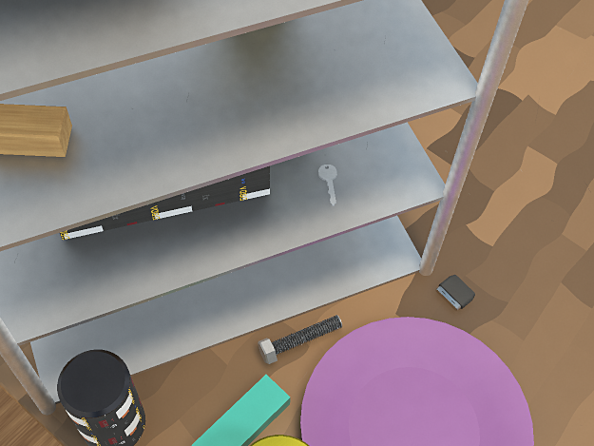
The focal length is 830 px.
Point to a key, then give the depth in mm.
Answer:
[329, 178], 832 mm

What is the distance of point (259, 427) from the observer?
2.753 feet

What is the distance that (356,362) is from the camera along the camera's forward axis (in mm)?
888

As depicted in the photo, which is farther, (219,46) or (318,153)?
(318,153)

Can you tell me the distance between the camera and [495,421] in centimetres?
86.1

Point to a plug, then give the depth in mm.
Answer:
(455,292), 939 mm

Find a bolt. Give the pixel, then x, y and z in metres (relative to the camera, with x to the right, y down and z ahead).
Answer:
(297, 339), at (0.000, 0.126, 0.895)

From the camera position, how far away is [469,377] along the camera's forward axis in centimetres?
88.6

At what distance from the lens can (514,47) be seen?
1.16 metres

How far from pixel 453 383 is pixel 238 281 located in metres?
0.26

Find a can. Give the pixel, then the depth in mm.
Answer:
(102, 400), 745 mm

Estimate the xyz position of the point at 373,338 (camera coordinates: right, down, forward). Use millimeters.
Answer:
(84, 125, 898)

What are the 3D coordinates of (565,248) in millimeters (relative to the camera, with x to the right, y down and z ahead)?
(319, 31, 985)

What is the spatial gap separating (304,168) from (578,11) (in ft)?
1.94

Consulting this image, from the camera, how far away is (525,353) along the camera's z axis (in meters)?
0.91

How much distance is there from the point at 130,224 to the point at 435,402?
0.37 meters

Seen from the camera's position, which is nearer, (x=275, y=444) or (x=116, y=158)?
(x=116, y=158)

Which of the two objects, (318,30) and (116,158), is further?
(318,30)

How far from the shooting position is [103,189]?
0.64 m

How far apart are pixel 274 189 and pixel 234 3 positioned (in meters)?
0.31

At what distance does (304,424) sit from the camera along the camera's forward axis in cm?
84.0
